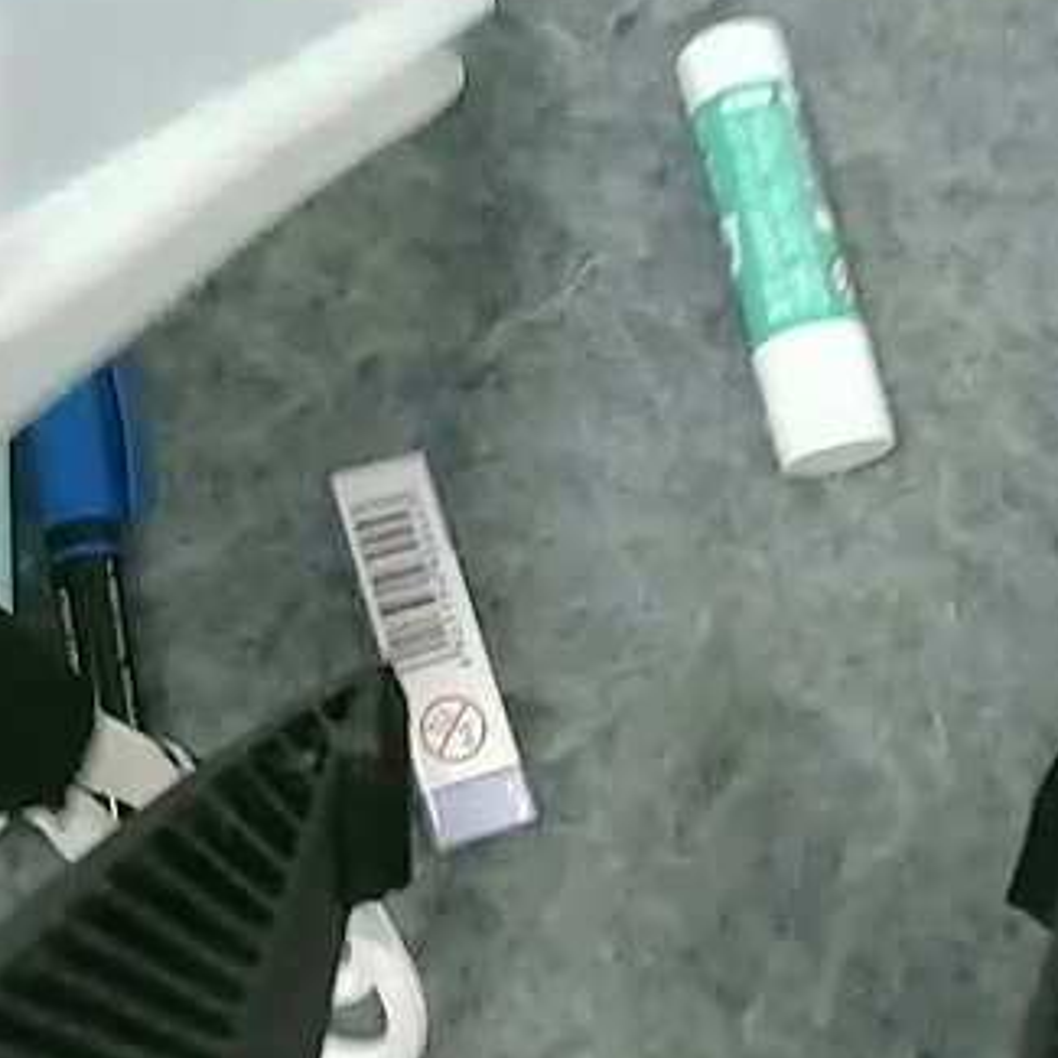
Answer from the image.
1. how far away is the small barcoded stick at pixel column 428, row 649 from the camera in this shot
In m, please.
About 0.225 metres.
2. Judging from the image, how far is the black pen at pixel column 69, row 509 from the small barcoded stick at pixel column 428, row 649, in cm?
Best guess: 6.0 centimetres.
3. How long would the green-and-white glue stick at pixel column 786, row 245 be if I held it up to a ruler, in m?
I make the green-and-white glue stick at pixel column 786, row 245 about 0.085 metres.
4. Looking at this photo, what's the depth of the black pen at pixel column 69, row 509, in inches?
9.0 inches from the camera.
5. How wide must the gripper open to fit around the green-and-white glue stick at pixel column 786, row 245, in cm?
Around 1.9 centimetres, I'd say.
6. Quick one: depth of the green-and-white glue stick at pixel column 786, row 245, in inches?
10.0 inches or so.
